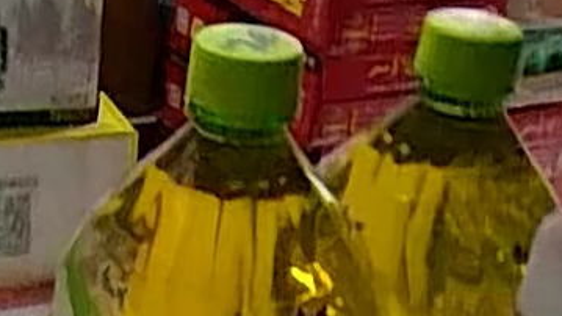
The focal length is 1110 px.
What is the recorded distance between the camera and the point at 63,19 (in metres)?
1.234

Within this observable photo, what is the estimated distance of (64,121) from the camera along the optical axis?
1260 mm

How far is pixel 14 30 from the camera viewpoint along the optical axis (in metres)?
1.199

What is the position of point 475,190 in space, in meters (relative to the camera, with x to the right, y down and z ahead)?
(0.067, 0.011, 0.387)

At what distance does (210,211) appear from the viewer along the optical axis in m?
0.357

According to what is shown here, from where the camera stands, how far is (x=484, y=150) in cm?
37.0

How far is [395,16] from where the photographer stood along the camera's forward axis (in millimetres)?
1336

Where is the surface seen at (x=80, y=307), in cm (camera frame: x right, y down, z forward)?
(-5.7, 4.2, 31.3)

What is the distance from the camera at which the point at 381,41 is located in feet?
4.527

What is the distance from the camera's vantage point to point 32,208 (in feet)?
4.171

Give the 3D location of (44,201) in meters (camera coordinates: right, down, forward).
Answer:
(-0.271, 0.049, 1.271)

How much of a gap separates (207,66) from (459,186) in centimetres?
12.8

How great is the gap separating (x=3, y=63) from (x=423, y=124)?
90.1 cm

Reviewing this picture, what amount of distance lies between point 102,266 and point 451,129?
0.418 feet

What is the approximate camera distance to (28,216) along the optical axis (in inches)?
50.23
